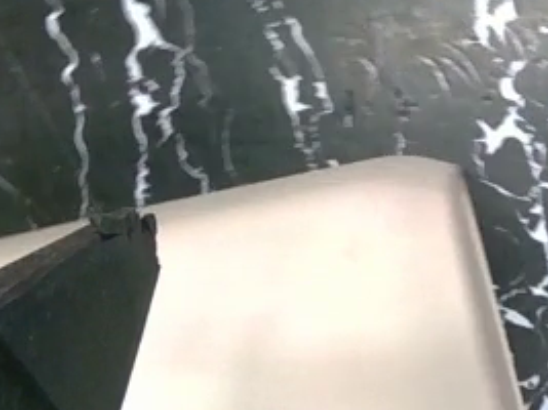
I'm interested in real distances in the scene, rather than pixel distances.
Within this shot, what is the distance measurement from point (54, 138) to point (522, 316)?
21.6 cm

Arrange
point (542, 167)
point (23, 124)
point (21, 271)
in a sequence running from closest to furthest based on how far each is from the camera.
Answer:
point (21, 271) → point (542, 167) → point (23, 124)

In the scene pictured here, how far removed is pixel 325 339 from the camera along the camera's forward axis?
0.644ft

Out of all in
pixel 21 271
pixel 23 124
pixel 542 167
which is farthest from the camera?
pixel 23 124

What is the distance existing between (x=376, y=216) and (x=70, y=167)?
0.231m

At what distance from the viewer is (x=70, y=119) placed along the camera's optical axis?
1.337 ft

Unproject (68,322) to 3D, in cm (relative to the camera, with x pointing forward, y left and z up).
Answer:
(12.2, 2.5, -1.5)

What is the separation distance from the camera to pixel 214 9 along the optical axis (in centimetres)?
38.6

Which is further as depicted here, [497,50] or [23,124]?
[23,124]

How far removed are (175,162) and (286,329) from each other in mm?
208

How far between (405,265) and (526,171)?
176 mm

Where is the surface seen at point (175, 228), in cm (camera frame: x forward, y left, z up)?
(22.3, 2.2, -0.5)

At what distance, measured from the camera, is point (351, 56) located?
372 mm

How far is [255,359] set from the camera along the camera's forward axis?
198 millimetres

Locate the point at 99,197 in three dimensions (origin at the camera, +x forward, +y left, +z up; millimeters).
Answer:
(407, 73, 4)

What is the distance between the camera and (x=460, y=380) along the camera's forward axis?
19.2 centimetres

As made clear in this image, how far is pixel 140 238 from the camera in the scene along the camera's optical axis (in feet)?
0.486

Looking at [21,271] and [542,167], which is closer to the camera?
[21,271]

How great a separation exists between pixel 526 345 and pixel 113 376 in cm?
25.9

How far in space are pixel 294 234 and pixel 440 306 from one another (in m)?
0.038

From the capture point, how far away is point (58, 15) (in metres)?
0.405

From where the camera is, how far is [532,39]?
1.152 ft
